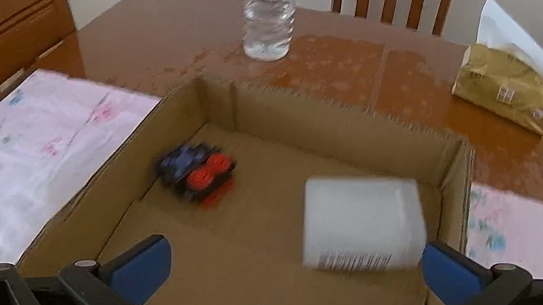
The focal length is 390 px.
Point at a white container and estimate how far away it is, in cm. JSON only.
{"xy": [359, 222], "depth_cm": 25.9}
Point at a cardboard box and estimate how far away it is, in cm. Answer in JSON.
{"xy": [239, 284], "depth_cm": 26.5}
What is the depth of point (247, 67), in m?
0.481
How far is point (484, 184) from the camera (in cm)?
36.3
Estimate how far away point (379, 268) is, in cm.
26.5
